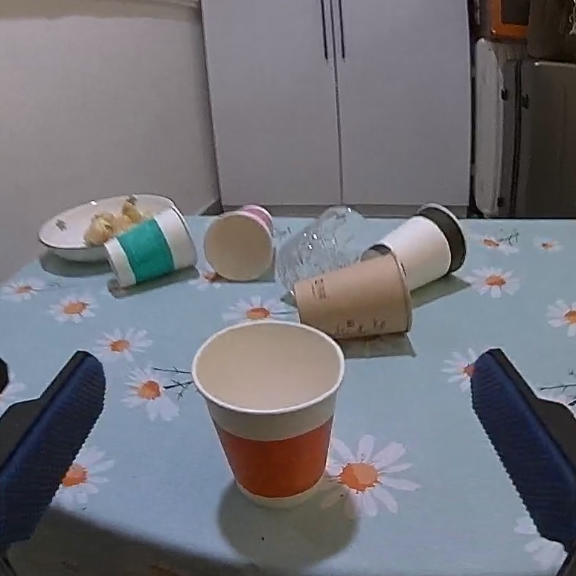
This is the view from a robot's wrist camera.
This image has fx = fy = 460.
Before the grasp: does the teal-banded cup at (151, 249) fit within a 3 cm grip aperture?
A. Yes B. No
B. No
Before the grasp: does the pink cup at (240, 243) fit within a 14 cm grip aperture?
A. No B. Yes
B. Yes
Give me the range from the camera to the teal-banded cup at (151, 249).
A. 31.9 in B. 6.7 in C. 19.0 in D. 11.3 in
C. 19.0 in
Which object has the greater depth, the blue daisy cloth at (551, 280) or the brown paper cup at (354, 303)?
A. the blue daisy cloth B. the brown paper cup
A. the blue daisy cloth
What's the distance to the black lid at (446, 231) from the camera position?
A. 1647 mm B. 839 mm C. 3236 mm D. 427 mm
D. 427 mm
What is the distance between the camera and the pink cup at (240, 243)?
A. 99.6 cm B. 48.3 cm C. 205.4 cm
B. 48.3 cm
